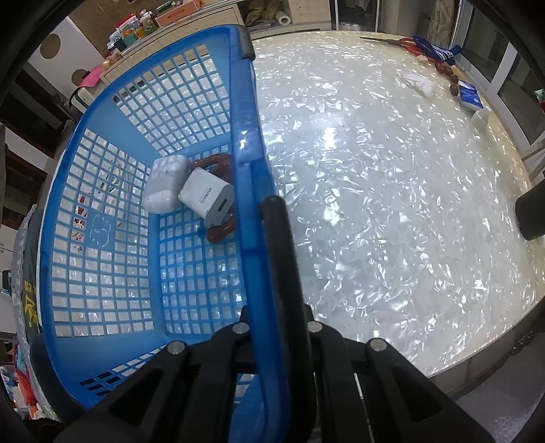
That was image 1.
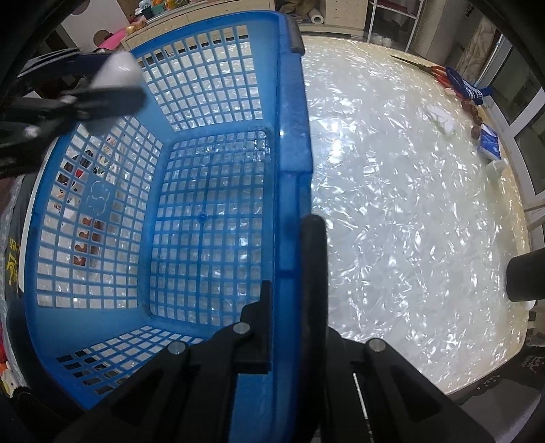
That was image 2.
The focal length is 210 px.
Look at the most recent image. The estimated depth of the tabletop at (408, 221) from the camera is 178 mm.
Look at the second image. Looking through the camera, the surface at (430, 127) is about 202 mm away.
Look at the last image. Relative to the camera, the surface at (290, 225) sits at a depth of 61 mm.
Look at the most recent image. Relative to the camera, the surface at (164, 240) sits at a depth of 196 mm.
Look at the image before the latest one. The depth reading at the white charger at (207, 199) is 167 mm.
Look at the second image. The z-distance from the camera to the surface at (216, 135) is 220 mm.
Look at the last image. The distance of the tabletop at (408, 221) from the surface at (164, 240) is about 249 mm.
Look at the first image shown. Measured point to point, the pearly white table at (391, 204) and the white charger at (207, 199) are 168 mm apart.
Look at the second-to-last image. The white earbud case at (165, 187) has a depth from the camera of 184 mm.
